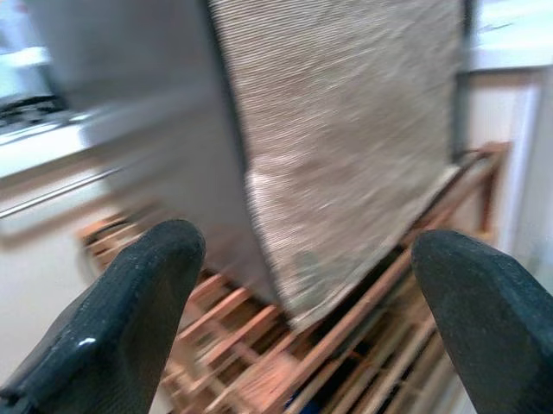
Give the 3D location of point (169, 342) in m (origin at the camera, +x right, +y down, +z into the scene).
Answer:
(-0.025, 0.032, 0.082)

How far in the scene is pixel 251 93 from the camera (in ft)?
0.701

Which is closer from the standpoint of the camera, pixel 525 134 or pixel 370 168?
pixel 370 168

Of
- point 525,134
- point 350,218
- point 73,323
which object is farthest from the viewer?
point 525,134

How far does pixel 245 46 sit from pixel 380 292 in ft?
0.890

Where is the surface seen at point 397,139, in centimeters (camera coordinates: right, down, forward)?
(11.4, -6.5, 33.8)

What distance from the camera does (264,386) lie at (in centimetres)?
29.8

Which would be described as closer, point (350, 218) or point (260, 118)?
point (260, 118)

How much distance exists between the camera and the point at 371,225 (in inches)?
13.47

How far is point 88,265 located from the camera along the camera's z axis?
0.648 m

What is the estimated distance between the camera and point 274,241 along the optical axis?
0.867 ft

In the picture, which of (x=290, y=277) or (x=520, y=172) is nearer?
(x=290, y=277)

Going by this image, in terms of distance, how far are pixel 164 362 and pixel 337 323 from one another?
28.8 cm

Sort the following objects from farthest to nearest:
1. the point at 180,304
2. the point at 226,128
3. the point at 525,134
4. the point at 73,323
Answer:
the point at 525,134 → the point at 226,128 → the point at 180,304 → the point at 73,323

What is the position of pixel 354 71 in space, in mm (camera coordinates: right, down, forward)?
(58, -103, 267)

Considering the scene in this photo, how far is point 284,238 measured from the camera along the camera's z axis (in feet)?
0.883

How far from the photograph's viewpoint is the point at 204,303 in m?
0.356

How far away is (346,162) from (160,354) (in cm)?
23.8

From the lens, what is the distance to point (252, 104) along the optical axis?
21.7 centimetres

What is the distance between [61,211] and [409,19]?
0.596 metres

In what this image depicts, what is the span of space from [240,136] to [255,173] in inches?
1.09

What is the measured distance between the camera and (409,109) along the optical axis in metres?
0.338

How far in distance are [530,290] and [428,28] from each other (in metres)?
0.335
